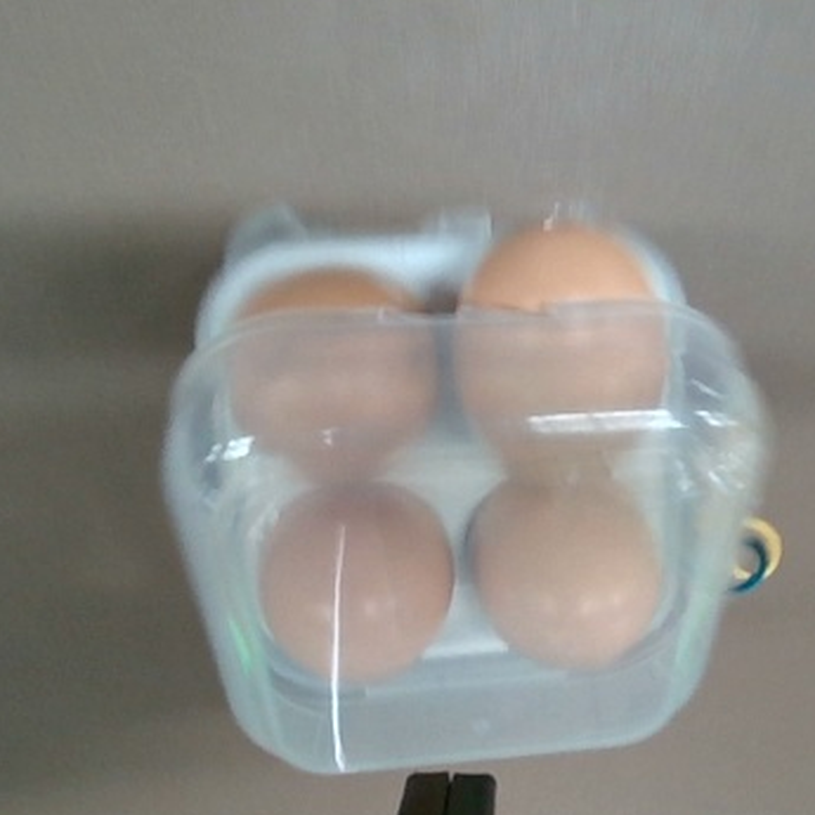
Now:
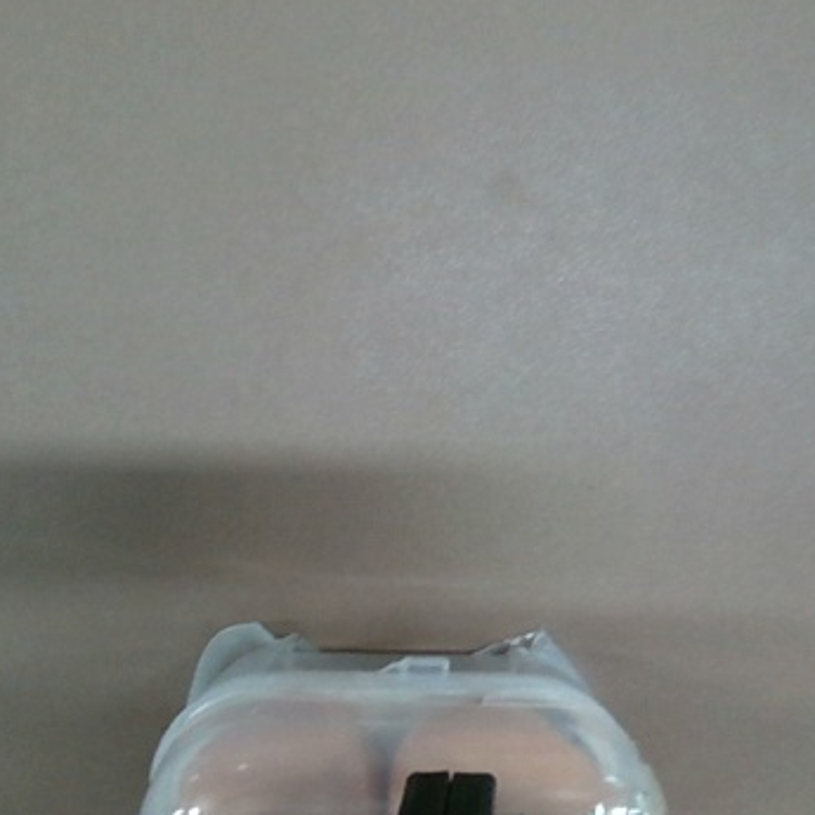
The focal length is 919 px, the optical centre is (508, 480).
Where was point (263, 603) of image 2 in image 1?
[286, 187]
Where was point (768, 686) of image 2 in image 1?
out of view
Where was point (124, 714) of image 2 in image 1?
[158, 318]
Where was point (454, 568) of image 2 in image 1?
[486, 136]
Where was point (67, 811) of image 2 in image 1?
[118, 421]
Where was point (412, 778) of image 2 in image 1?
on the gripper
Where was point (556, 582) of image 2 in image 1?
[595, 147]
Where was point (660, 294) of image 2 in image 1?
out of view
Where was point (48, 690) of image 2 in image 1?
[76, 297]
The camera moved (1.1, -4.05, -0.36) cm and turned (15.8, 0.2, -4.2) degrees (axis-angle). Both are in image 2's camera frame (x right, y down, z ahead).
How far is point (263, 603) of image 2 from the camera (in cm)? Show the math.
In image 1: (286, 187)
Lens distortion: small
With the camera's turn undone = (286, 187) rotated by (-15.8, -0.2, 4.2) degrees = (305, 435)
Parallax in y = 435 − 603 = -168 px
Pixels from centre = 435 − 480 = -45 px
Depth = (focal length × move down − pixels from centre × move ahead) / parallax = (919 × (-4.05) − (-45) × (-0.36)) / (-168) = (-3721.95 − 16.2) / (-168) = -3738.15 / (-168) = 22.3 cm
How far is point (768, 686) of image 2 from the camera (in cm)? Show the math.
In image 1: out of view, so can't triangulate
Depth by eye ≈ 24.0 cm
